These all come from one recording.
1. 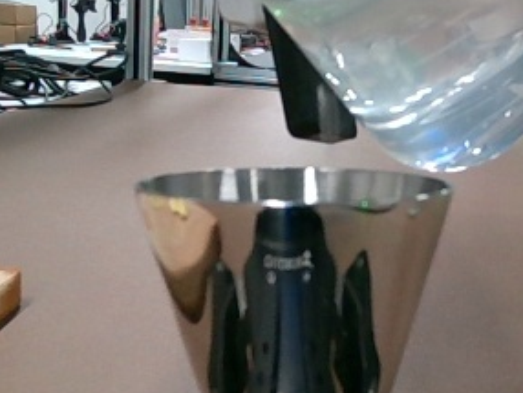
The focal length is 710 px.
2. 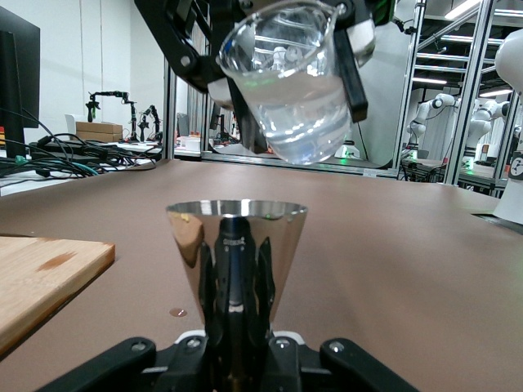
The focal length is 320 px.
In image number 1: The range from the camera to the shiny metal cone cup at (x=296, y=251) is 10 cm.
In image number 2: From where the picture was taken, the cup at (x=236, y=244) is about 10 cm away.
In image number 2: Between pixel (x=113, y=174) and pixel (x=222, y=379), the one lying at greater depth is pixel (x=113, y=174).
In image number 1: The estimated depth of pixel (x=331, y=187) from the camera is 17 cm.
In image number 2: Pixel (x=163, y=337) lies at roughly 22 cm from the camera.
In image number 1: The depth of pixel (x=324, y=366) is 11 cm.
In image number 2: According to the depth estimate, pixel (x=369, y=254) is 41 cm from the camera.
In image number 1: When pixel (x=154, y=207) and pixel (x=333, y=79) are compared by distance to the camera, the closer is pixel (x=154, y=207).
